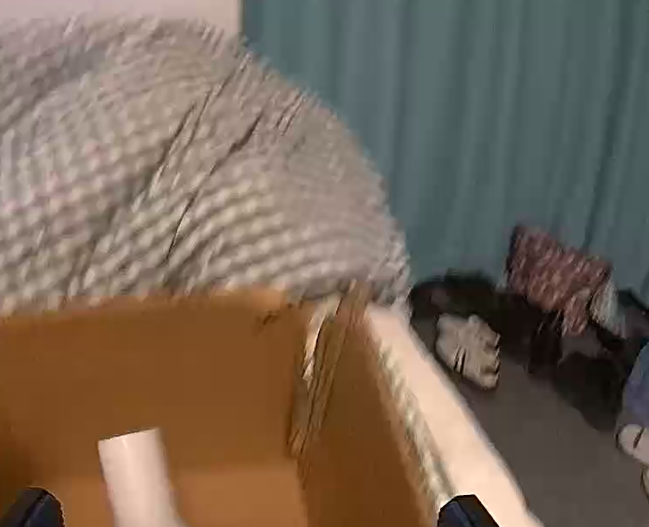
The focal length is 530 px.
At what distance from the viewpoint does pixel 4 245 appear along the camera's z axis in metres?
0.393

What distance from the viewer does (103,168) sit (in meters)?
0.434

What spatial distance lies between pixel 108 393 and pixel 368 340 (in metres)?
0.173

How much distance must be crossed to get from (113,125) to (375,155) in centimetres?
115.3

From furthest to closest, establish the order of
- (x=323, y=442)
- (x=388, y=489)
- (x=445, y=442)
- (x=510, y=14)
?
(x=510, y=14) > (x=445, y=442) > (x=323, y=442) > (x=388, y=489)

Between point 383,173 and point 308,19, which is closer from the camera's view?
point 308,19

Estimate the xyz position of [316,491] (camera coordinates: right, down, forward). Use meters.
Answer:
(-0.003, 0.142, 0.315)

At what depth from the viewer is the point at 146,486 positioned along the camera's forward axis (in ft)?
0.964

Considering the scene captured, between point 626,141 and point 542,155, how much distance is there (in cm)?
37.5

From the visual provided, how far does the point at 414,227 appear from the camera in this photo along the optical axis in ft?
5.577

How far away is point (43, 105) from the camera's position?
47.3 centimetres

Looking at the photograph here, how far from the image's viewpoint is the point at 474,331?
1.547m

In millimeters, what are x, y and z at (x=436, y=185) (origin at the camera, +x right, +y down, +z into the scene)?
(350, -250, 1643)

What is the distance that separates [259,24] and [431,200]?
75.2 cm

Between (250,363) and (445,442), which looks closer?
(250,363)

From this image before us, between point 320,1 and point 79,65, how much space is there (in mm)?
951

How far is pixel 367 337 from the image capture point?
27.0cm

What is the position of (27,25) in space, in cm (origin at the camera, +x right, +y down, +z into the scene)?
(-29.7, -26.6, 46.2)

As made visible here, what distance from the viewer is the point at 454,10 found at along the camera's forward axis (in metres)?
1.386

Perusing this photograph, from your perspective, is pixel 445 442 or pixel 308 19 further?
pixel 308 19

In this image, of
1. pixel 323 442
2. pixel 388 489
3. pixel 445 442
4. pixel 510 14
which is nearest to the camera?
pixel 388 489

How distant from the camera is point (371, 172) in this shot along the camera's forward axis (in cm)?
69.7

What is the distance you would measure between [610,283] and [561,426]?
71.0 cm
